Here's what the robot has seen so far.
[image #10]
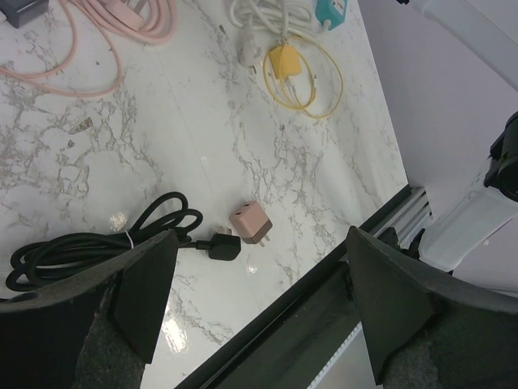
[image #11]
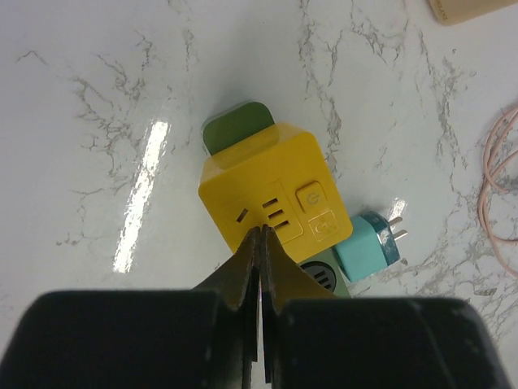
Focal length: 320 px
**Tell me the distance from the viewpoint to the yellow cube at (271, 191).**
Approximately 14.6 centimetres

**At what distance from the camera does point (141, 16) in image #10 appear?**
Approximately 34.0 centimetres

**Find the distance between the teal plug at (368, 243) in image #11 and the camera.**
Approximately 23.9 centimetres

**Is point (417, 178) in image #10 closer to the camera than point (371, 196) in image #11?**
No

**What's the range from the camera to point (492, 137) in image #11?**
Approximately 26.4 centimetres

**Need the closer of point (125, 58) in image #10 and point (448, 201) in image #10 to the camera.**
Point (125, 58) in image #10

